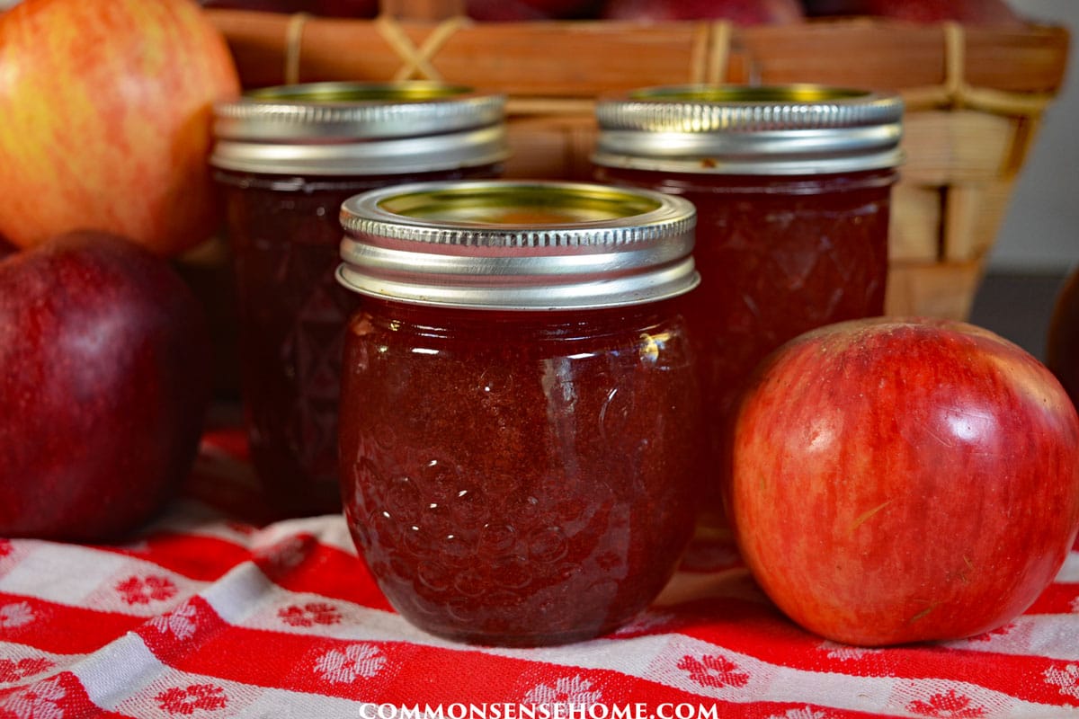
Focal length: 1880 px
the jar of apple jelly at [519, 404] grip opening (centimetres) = 7.3
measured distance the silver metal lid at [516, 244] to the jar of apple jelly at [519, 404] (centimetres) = 3.2
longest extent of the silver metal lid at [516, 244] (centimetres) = 7.1
